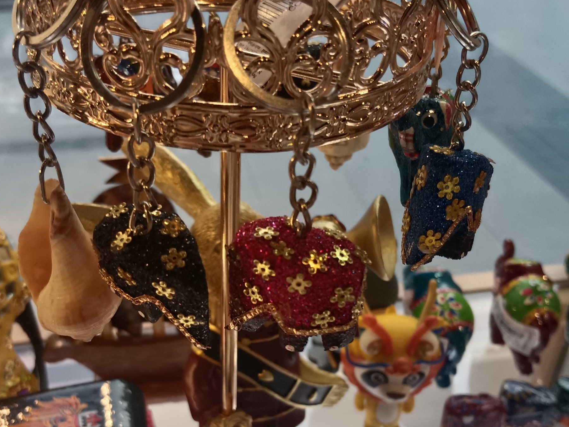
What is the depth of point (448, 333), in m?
0.441
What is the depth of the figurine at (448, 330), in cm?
45.7
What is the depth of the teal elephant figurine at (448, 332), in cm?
45.7
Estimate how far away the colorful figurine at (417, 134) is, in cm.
24.9
